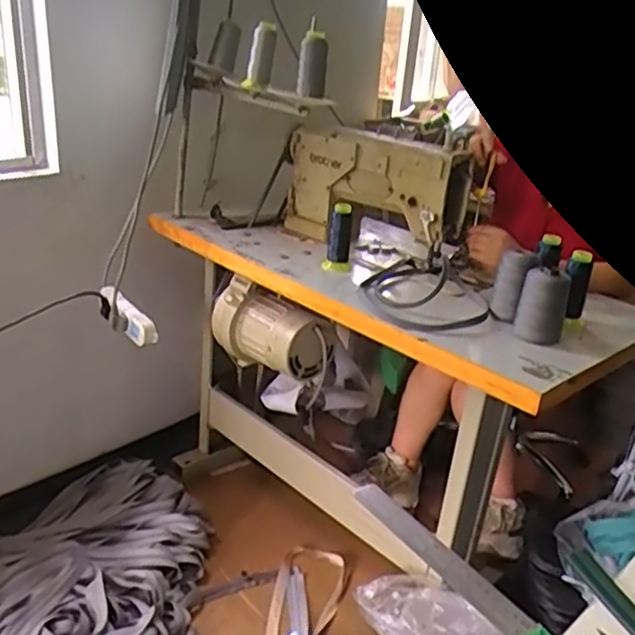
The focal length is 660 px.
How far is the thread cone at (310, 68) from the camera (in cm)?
115.2
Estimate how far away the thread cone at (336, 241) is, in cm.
129.1
